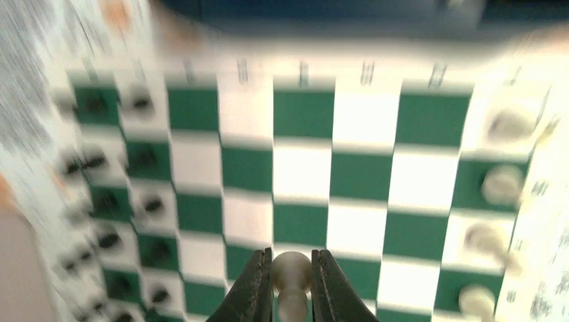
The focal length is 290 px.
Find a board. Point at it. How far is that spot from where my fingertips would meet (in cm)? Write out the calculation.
Where the fingertips would meet: pixel (291, 265), depth ≈ 9.5 cm
Board: pixel (289, 157), depth ≈ 18.8 cm
Ahead = object depth − fingertip depth = 18.8 − 9.5 = 9.3 cm
Right of the fingertips ≈ 0.1 cm
Down from the fingertips ≈ -3.6 cm
Straight-line distance = √(ahead² + right² + down²) = √(9.3² + 0.1² + (-3.6)²) = 10.0 cm
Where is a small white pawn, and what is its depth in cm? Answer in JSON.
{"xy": [477, 298], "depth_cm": 18.1}
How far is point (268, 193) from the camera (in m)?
0.197
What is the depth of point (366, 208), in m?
0.187
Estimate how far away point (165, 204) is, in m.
0.214
